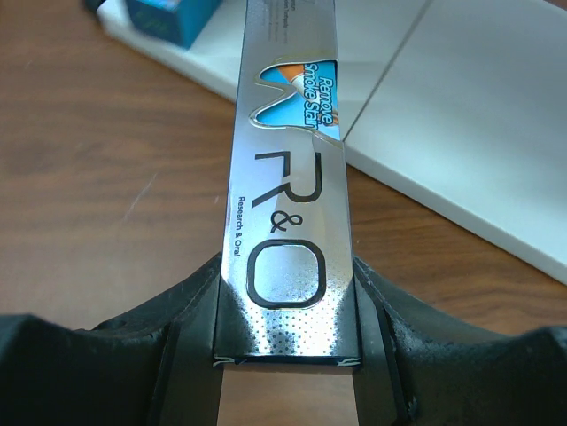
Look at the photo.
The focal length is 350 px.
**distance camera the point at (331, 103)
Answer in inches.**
About 5.9in.

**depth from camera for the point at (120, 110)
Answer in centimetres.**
Estimated at 28.7cm.

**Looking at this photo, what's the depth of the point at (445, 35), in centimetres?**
About 30.5cm.

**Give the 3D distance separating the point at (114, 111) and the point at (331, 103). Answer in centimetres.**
Around 21.6cm.

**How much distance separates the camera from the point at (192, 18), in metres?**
About 0.262m from the camera.

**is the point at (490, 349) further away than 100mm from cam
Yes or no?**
No.

